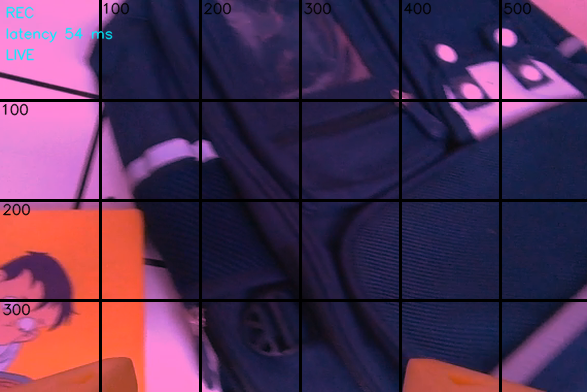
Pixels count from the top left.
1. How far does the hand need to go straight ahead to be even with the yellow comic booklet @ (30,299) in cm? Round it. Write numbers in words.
Eight centimetres
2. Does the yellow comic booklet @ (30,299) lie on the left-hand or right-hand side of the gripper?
Left
